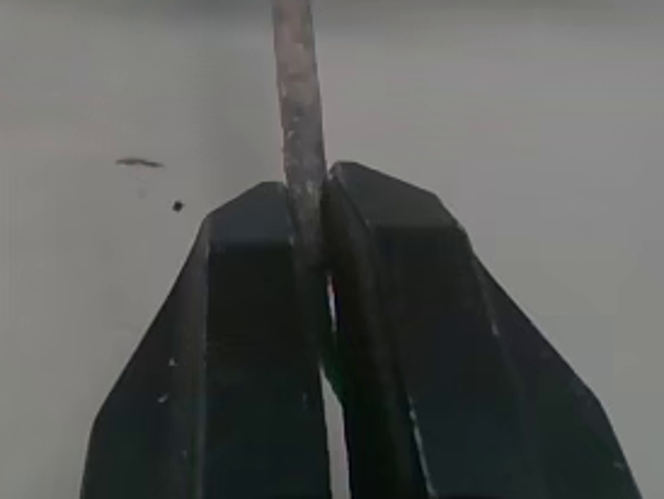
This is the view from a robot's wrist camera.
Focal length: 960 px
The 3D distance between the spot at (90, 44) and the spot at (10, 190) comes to 29 mm.
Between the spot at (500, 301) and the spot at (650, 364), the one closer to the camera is the spot at (500, 301).
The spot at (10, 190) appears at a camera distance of 126 mm.
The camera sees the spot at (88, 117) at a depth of 135 mm.
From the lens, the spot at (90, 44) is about 143 mm away.
